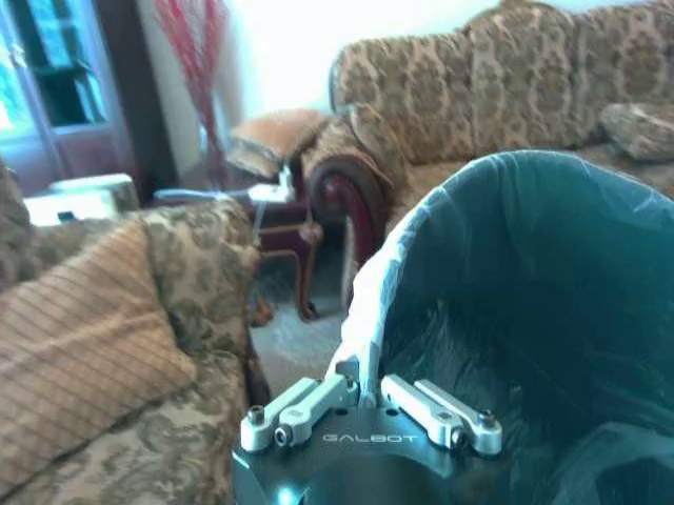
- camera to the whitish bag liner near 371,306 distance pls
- 16.4 centimeters
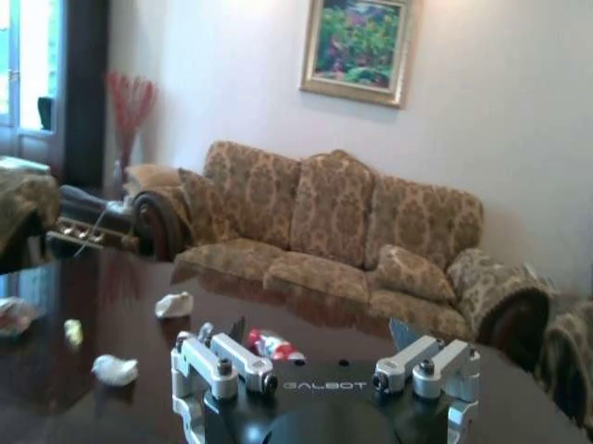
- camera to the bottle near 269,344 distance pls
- 72.9 centimeters
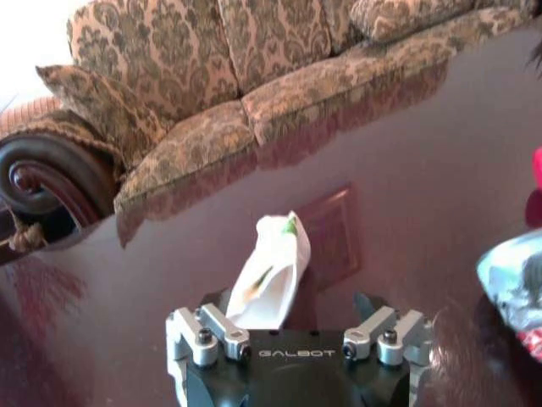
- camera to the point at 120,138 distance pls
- 102.4 centimeters
